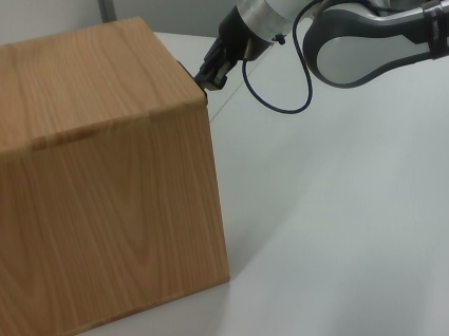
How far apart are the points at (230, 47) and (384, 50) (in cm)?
24.3
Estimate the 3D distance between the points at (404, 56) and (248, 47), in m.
0.237
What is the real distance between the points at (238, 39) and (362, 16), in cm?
20.1
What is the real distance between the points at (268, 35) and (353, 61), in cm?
15.7
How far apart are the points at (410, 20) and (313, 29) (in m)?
0.117
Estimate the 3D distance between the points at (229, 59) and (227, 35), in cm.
3.6
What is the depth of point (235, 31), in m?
0.907
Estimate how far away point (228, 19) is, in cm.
91.5
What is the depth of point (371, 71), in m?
0.796
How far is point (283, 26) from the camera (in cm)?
87.8
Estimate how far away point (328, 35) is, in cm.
77.7
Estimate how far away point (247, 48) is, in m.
0.917
